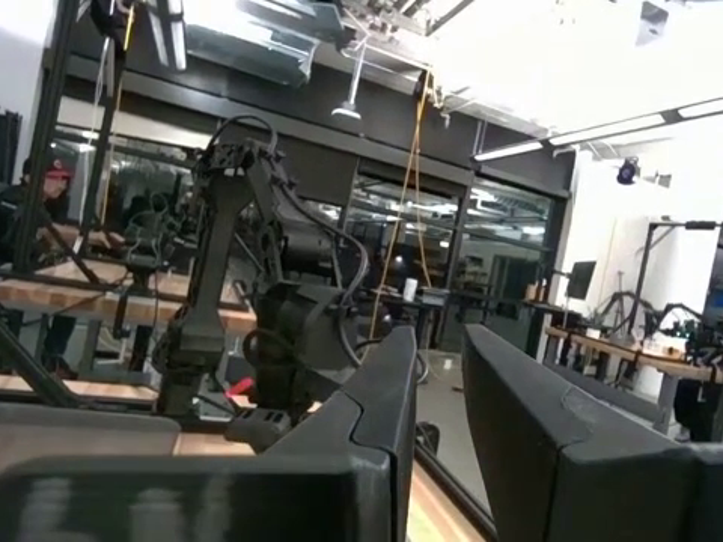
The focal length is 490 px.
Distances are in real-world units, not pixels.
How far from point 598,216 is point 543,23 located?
87.10 inches

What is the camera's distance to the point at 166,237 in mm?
1695

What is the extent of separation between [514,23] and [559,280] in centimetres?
238.1

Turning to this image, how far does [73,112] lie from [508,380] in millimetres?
4376

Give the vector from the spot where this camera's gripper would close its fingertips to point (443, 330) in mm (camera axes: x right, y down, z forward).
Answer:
(864, 615, 5100)

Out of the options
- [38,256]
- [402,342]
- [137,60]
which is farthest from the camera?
[137,60]

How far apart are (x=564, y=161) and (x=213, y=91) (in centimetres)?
369.4

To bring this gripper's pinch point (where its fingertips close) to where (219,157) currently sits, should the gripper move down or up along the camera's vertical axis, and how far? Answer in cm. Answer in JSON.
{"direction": "up", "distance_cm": 16.8}

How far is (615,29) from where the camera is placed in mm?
3221

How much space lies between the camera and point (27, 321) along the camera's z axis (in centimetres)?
158.0

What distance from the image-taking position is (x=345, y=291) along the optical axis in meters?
0.477

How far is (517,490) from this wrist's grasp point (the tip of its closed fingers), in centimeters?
3.9

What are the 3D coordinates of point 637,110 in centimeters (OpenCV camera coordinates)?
(234.8, -136.3, 396.9)

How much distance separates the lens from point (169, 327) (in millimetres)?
721

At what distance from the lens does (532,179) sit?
17.214 feet

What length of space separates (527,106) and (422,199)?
1.354 metres

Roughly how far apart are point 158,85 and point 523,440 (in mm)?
5075

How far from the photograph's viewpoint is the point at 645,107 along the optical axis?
12.785ft

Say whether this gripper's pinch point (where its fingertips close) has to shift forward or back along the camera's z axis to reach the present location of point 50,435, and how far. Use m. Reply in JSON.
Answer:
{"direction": "forward", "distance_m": 0.426}

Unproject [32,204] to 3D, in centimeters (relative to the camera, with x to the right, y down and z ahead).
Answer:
(-106.9, -21.9, 168.1)

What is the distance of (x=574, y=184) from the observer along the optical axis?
5027 mm

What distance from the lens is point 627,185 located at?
4.723 metres

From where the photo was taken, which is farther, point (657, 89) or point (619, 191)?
point (619, 191)

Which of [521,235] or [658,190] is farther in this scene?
[521,235]

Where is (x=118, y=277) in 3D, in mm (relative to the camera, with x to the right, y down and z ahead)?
(-859, 24, 1814)

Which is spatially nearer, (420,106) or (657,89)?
(657,89)

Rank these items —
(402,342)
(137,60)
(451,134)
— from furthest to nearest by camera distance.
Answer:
(451,134)
(137,60)
(402,342)
